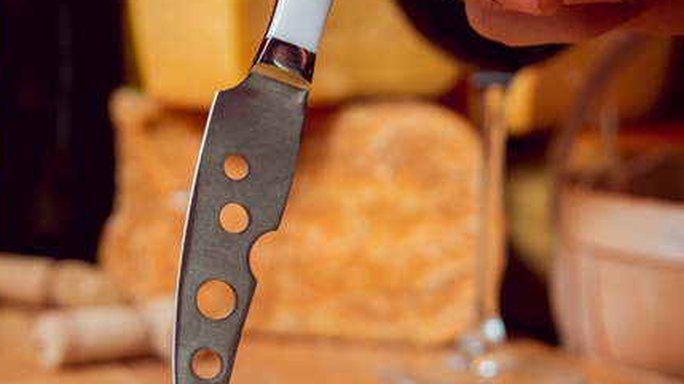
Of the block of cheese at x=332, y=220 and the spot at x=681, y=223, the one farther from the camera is the block of cheese at x=332, y=220.
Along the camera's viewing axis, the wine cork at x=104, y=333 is 594 millimetres out.
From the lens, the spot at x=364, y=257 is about 637 millimetres away.
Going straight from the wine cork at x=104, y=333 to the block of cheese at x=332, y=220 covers 97 millimetres.
